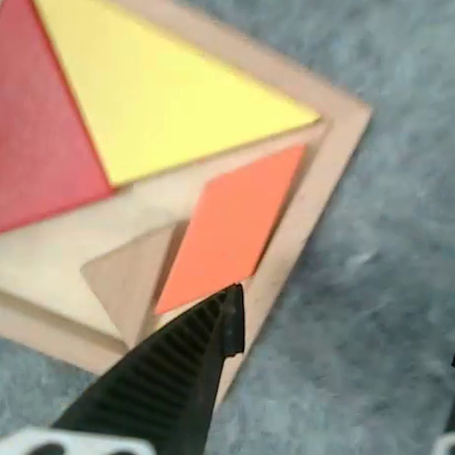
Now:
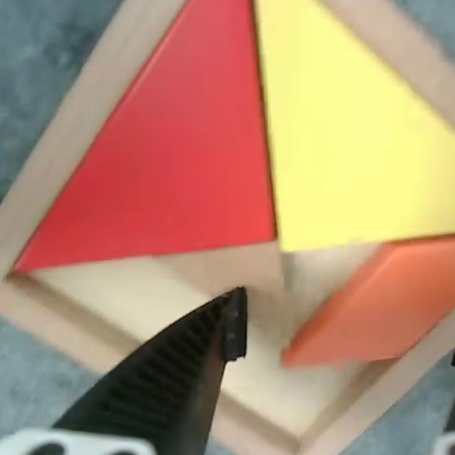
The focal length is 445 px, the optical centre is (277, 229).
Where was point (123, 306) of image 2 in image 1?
[10, 270]
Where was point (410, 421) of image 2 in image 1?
[295, 337]
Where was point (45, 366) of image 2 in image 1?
out of view
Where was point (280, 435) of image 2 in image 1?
hidden
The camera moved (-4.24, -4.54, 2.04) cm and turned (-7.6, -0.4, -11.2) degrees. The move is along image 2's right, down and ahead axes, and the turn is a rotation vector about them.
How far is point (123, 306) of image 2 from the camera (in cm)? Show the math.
Match in image 1: (10, 270)
Lens distortion: small
Corrected for the turn = (10, 270) rotated by (7.6, 0.4, 11.2) degrees = (16, 159)
Disparity in y = 159 - 306 = -147 px
Pixels from centre = 159 - 229 = -70 px
Depth = (focal length * move down - pixels from centre * move ahead) / disparity = (445 * (-4.54) - (-70) * 2.04) / (-147) = (-2020.3 - (-142.8)) / (-147) = -1877.5 / (-147) = 12.8 cm
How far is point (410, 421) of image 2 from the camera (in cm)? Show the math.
Match in image 1: (295, 337)
Lens distortion: small
Corrected for the turn = (295, 337) rotated by (7.6, 0.4, 11.2) degrees = (282, 278)
Disparity in y = 278 - 421 = -143 px
Pixels from centre = 278 - 229 = 49 px
Depth = (focal length * move down - pixels from centre * move ahead) / disparity = (445 * (-4.54) - 49 * 2.04) / (-143) = (-2020.3 - 99.96) / (-143) = -2120.26 / (-143) = 14.8 cm
